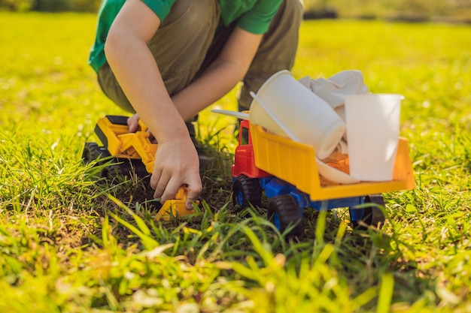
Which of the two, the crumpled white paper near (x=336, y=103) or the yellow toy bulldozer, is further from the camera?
yellow toy bulldozer
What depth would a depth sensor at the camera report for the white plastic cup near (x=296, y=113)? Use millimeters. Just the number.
797
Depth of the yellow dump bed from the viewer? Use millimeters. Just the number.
774
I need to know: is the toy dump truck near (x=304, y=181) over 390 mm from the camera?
yep
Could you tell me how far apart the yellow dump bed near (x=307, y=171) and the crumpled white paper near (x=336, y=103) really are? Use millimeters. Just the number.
86
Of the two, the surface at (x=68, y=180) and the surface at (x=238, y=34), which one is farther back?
surface at (x=238, y=34)
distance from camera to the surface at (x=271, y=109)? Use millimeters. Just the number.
821
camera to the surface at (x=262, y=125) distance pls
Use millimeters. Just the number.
845
